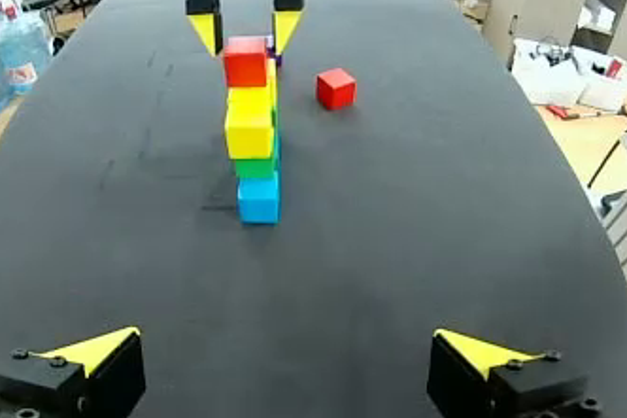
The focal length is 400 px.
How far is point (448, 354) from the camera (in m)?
0.094
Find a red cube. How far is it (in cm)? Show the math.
Location: (246, 65)
Endpoints: (247, 36), (247, 86)
Size in the image = 86 - 36 = 50 px
Real size ≈ 3.8 cm
Distance from the camera = focal length · real size / size in the image = 400 · 3.8 / 50 = 30.4 cm
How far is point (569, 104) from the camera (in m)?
1.729
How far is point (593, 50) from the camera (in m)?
1.809
